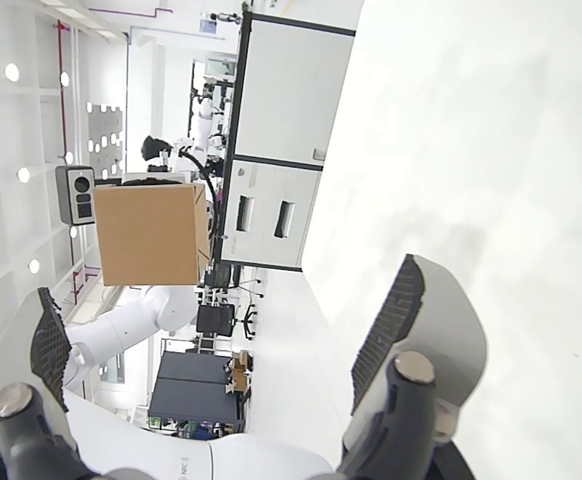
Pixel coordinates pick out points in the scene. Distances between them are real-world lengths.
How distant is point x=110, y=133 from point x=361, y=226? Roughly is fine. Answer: 746 cm
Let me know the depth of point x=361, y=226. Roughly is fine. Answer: 60 cm
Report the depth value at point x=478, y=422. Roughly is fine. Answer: 30 cm
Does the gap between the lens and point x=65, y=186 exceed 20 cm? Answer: yes
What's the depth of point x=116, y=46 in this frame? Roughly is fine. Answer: 640 cm
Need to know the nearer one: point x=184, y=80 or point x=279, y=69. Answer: point x=279, y=69
